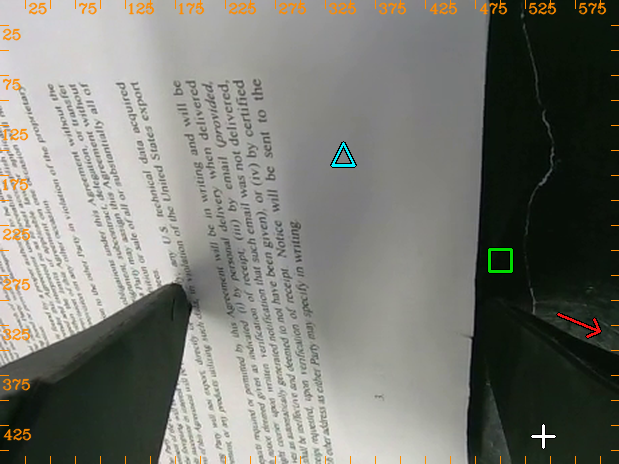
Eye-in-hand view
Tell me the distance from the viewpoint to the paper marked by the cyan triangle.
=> 137mm
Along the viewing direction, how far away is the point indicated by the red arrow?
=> 137mm
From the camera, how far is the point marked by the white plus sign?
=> 101mm
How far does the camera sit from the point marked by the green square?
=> 141mm
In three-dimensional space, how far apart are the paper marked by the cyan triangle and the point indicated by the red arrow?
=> 84mm
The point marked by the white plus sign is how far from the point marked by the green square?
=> 52mm
